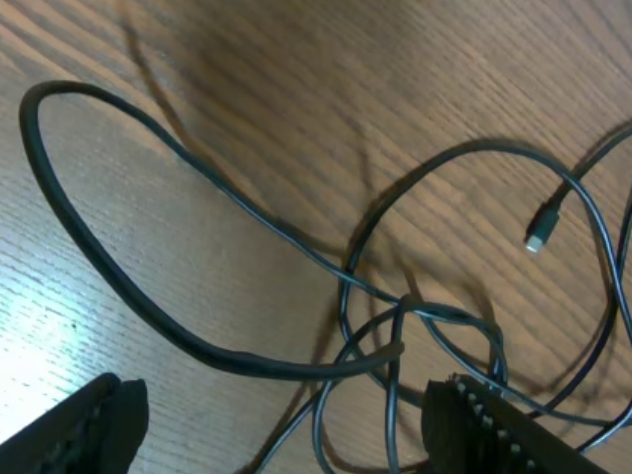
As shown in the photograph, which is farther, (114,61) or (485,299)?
(485,299)

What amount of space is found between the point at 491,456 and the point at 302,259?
191 millimetres

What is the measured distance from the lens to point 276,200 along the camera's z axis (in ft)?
0.84

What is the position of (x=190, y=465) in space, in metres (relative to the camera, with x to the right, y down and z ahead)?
(-0.067, 0.122, 0.260)

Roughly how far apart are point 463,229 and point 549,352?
108 mm

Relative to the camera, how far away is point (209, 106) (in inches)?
9.37

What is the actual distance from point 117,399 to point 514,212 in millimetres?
270

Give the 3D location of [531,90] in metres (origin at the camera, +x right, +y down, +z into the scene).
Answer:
(0.127, -0.087, 0.297)

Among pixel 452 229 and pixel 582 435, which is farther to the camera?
pixel 582 435

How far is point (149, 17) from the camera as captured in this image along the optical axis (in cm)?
22.3

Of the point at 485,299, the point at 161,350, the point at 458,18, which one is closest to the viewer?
the point at 161,350

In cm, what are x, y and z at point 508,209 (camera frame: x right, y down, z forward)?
(11.5, -1.7, 30.3)

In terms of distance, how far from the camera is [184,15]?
0.23 metres

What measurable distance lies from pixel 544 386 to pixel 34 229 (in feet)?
1.04

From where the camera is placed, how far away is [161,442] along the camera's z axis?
0.25m

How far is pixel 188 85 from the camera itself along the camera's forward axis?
0.764 feet

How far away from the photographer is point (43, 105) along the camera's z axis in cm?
21.4

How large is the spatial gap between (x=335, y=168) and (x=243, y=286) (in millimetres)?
79

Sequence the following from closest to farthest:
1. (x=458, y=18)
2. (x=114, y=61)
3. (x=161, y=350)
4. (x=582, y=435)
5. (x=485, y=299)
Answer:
(x=114, y=61), (x=161, y=350), (x=458, y=18), (x=485, y=299), (x=582, y=435)

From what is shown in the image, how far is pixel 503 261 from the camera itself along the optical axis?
0.31 m

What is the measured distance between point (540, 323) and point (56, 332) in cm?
28.3

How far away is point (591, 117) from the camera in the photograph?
0.31m
